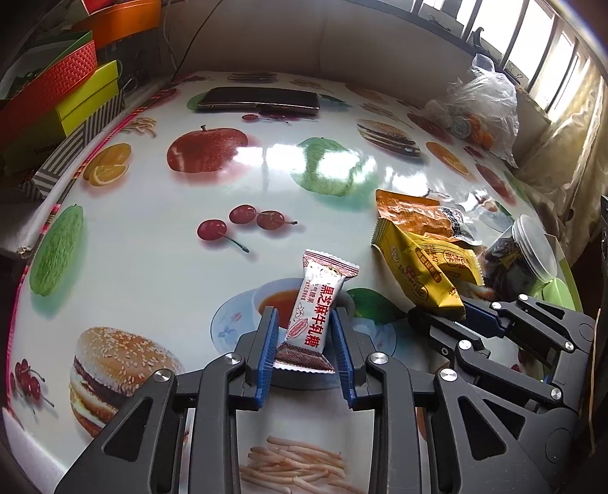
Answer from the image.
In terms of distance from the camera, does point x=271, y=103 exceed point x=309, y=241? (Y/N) Y
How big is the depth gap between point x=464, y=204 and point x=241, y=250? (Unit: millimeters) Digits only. 77
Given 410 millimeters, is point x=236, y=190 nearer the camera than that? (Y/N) Y
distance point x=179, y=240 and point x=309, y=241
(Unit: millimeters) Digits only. 91
